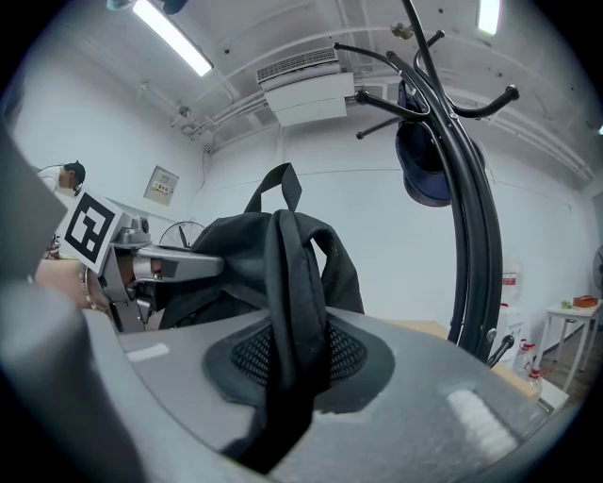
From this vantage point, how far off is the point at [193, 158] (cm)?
Somewhere near 231.3 cm.
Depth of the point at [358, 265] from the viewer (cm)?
Depth: 113.7 cm.
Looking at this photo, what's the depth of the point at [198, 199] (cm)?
It's roughly 234.3 cm from the lens.
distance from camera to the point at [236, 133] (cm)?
I'd say 217.5 cm.
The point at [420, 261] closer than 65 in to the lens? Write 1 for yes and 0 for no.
1
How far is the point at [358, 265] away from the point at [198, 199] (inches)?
Close to 113.9 in.
